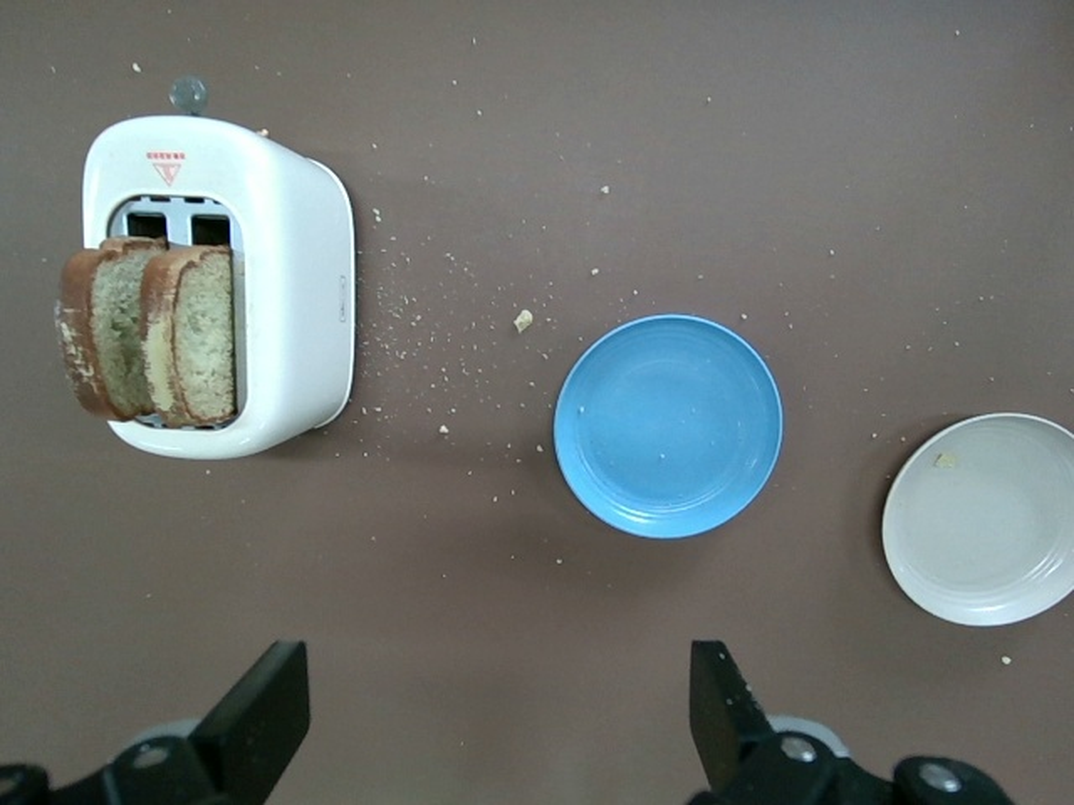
Prompt: I'm curious how wide the blue plate at column 668, row 415 is. (Unit: centimeters)
Response: 19.6 centimeters

Prompt: Please compare the bread slice at column 188, row 322 and the blue plate at column 668, row 415 and say which is nearer to the camera.
Response: the bread slice

Prompt: Measure how far the bread slice at column 188, row 322 and the blue plate at column 668, row 415 are from each other. (Unit: centimeters)
Response: 38.2 centimeters

